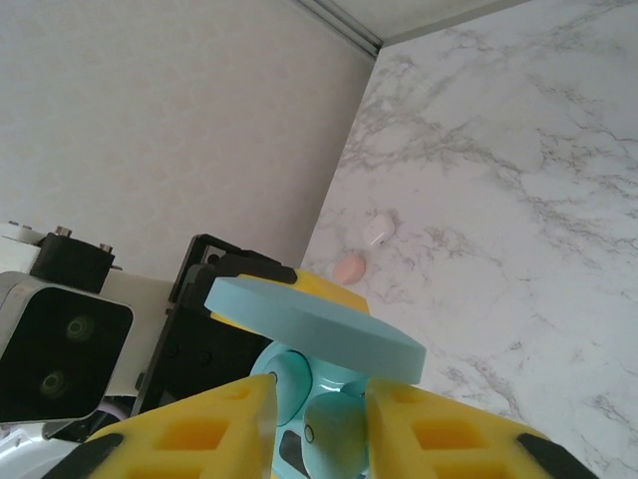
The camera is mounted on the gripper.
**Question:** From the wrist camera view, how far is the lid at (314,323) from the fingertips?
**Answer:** The lid at (314,323) is 0.027 m away.

